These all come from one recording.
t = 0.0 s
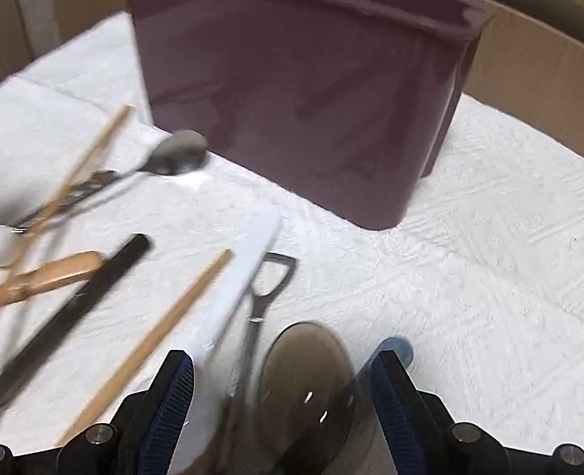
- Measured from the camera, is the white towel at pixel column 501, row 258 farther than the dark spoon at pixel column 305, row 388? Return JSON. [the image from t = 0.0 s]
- {"estimate": true}
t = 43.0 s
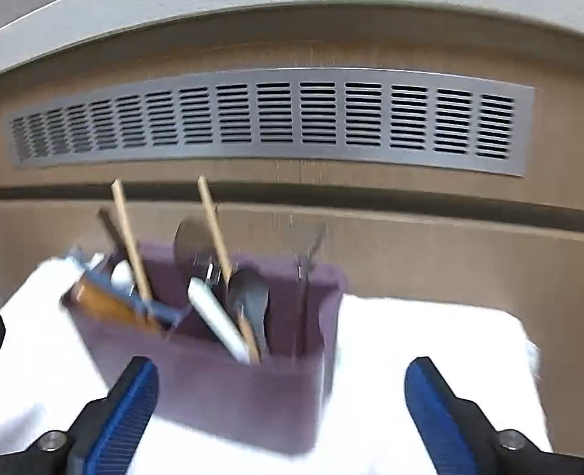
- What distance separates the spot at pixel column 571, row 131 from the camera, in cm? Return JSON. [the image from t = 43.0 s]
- {"estimate_cm": 25.9}
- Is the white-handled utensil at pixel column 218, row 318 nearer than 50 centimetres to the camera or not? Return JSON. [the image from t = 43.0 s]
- {"estimate": true}
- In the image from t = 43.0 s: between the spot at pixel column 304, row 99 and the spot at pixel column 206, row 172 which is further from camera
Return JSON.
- {"estimate": "spot at pixel column 206, row 172"}
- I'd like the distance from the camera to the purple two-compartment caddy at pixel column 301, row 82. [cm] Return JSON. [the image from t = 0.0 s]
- {"estimate_cm": 15.2}
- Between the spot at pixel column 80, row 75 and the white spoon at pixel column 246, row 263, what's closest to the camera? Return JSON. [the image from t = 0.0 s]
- {"estimate": "white spoon at pixel column 246, row 263"}
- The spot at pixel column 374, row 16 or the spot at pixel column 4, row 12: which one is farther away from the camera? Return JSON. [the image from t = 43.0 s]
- {"estimate": "spot at pixel column 4, row 12"}
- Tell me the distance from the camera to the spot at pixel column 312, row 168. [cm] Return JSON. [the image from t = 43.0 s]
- {"estimate_cm": 33.7}
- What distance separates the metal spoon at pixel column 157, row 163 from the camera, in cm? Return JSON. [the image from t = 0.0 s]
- {"estimate_cm": 20.6}
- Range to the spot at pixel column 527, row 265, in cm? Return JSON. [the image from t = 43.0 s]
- {"estimate_cm": 32.7}
